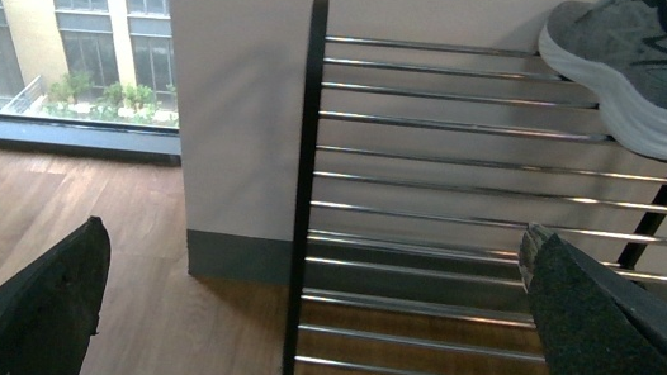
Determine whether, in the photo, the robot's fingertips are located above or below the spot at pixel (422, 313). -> The robot's fingertips appear above the spot at pixel (422, 313) in the photo.
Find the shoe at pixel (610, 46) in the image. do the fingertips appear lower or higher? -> The fingertips are lower in the image.
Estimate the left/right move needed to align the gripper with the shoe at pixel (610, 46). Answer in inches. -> Looks like 10.4in to the right.
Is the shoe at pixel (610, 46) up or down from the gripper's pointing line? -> Move the gripper down.
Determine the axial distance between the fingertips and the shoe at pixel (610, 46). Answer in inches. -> Something like 11.6in.
